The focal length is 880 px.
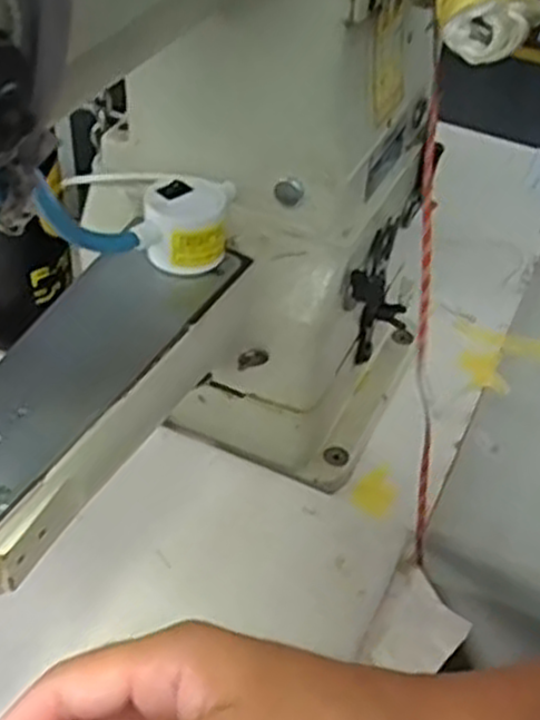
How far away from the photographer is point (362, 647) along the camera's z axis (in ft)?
1.43

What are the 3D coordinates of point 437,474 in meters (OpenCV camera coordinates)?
(0.103, 0.071, 0.537)

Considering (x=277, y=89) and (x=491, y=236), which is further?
(x=491, y=236)

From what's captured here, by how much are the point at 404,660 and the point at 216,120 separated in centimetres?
28.6

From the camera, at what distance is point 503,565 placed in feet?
2.39

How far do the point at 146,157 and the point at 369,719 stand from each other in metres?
0.29

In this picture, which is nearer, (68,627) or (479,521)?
(68,627)

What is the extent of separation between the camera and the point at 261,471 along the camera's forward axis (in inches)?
19.30

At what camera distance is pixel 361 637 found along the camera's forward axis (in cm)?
43.6

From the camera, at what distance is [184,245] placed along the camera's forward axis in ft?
1.28

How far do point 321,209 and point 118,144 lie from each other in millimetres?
112

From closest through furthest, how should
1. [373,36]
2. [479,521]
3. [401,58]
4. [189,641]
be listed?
1. [189,641]
2. [373,36]
3. [401,58]
4. [479,521]

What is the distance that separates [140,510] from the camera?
472 millimetres

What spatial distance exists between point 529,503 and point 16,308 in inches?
19.05

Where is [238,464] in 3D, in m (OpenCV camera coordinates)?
(-0.017, 0.059, 0.491)

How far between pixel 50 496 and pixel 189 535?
0.478ft

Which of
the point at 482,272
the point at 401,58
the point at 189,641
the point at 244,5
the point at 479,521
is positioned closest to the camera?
the point at 189,641

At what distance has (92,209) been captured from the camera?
46.6cm

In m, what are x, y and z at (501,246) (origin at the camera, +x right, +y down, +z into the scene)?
(0.187, -0.092, 0.704)

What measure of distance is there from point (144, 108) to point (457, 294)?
1.006 feet

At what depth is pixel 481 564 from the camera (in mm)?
735

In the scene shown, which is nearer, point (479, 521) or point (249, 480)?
point (249, 480)

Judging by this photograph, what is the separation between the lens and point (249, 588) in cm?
43.7
